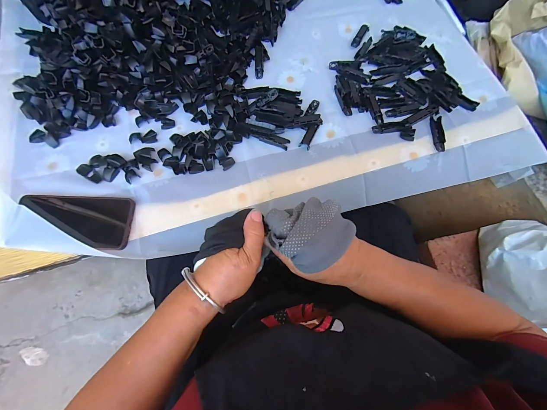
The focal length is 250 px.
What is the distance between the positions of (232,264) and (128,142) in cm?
30.5

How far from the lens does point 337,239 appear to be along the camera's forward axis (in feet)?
0.84

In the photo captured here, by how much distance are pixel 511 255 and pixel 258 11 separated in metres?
0.64

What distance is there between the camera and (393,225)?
1.409ft

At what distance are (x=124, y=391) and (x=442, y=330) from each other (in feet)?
1.02

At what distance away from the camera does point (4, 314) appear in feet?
2.41

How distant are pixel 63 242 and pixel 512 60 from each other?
2.947 feet

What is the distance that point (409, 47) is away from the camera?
1.516 feet

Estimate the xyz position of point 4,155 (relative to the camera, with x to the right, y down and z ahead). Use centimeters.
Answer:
(-43.2, -8.0, 39.8)

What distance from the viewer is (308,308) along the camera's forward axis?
0.29m

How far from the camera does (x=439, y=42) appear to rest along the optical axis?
1.580 feet

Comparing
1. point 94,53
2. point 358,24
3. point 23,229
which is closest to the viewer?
point 23,229

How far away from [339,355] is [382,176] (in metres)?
0.29

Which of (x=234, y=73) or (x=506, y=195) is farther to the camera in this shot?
(x=506, y=195)

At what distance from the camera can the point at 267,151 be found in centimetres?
41.1

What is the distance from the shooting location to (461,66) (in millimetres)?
471

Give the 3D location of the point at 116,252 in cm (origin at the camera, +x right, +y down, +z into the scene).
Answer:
(-22.0, 6.6, 34.8)

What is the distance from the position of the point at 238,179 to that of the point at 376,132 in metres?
0.24

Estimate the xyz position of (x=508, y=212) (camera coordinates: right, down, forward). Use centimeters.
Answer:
(52.7, 1.7, 55.4)

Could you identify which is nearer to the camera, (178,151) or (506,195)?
(178,151)

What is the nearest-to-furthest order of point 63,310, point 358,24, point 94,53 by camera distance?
point 94,53
point 358,24
point 63,310

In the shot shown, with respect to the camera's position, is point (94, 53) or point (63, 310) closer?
point (94, 53)

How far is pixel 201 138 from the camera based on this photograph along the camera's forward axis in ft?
1.30
